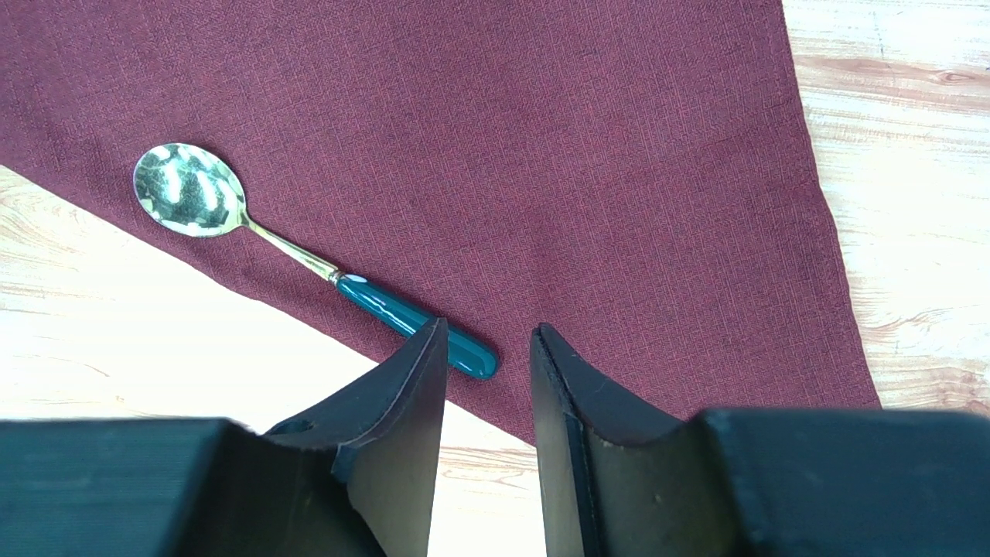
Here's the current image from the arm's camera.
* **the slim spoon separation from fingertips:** 0.17 m
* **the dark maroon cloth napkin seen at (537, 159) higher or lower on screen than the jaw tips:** higher
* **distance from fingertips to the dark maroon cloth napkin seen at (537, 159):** 0.10 m
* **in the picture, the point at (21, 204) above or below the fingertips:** above
